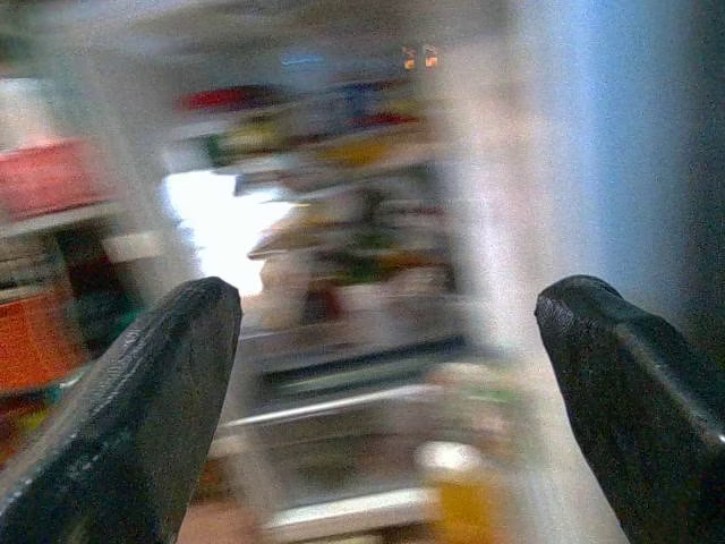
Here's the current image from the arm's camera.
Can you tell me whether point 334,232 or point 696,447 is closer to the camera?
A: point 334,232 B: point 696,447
B
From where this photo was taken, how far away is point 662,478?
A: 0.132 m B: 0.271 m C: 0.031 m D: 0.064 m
D
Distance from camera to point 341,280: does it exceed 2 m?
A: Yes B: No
B
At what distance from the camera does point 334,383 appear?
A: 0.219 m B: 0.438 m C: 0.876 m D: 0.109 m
C
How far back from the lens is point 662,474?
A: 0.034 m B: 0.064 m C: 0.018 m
B
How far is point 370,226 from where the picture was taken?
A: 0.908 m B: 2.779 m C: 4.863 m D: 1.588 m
A
